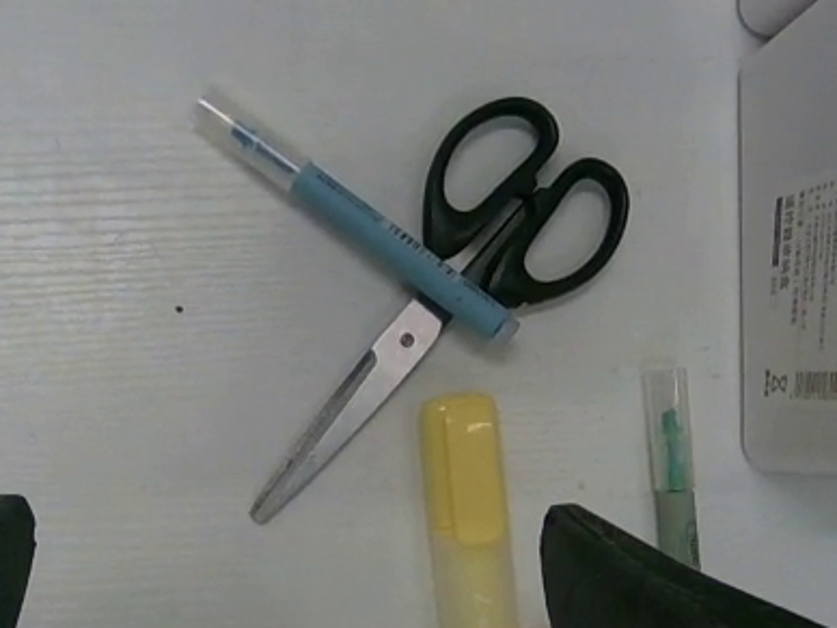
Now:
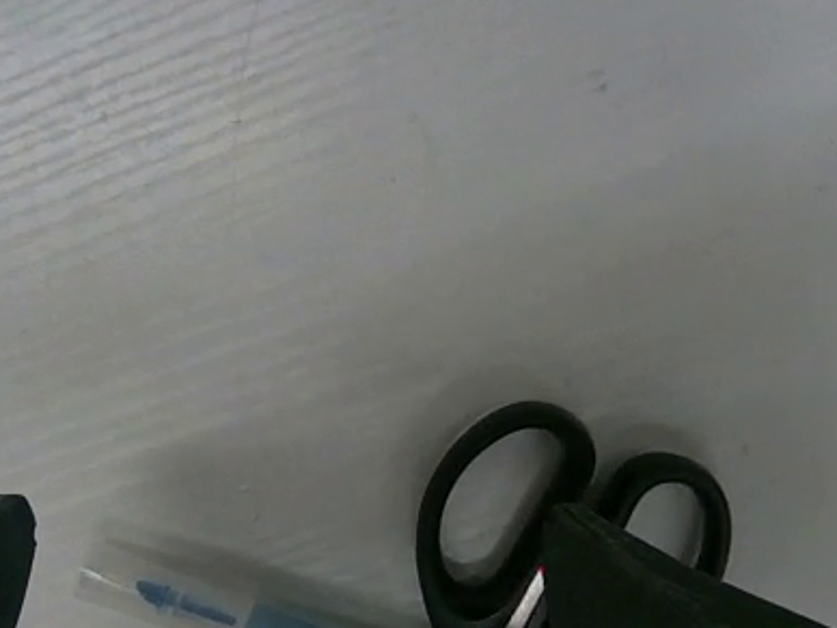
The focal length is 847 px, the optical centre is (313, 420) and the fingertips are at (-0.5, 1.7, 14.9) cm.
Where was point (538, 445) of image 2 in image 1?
[520, 137]
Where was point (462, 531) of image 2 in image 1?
[459, 178]
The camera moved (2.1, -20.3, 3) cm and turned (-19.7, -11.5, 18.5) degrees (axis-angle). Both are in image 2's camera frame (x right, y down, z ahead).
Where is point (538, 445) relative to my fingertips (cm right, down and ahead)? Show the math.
In image 1: (520, 137)
Lens distortion: small
Without the rotation = (520, 137) rotated by (19.7, 11.5, -18.5) degrees = (591, -386)
Parallax in y = -386 - 445 = -831 px
Pixels from centre = -386 - 420 = -806 px
Depth = (focal length * move down - pixels from centre * move ahead) / parallax = (847 * (-20.3) - (-806) * 3) / (-831) = (-17194.1 - (-2418)) / (-831) = -14776.1 / (-831) = 17.8 cm
Right of the camera = (x - centre x) * depth / focal length = (538 - 313) * 17.8 / 847 = 4.7 cm
Down from the camera = (y - centre y) * depth / focal length = (445 - 420) * 17.8 / 847 = 0.5 cm
Offset = (right, down, depth) - fingertips = (4.7, 0.5, 17.8) - (-0.5, 1.7, 14.9) = (5.2, -1.2, 2.9) cm
Between the fingers? no
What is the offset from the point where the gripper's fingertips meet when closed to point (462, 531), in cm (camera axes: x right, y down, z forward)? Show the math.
In image 1: (459, 178)
Lens distortion: small
Without the rotation = (459, 178) rotated by (19.7, 11.5, -18.5) degrees = (526, -286)
Parallax in y = -286 - 531 = -817 px
Pixels from centre = -286 - 420 = -706 px
Depth = (focal length * move down - pixels from centre * move ahead) / parallax = (847 * (-20.3) - (-706) * 3) / (-817) = (-17194.1 - (-2118)) / (-817) = -15076.1 / (-817) = 18.5 cm
Right of the camera = (x - centre x) * depth / focal length = (462 - 313) * 18.5 / 847 = 3.3 cm
Down from the camera = (y - centre y) * depth / focal length = (531 - 420) * 18.5 / 847 = 2.4 cm
Offset = (right, down, depth) - fingertips = (3.3, 2.4, 18.5) - (-0.5, 1.7, 14.9) = (3.8, 0.7, 3.6) cm
Between the fingers? no
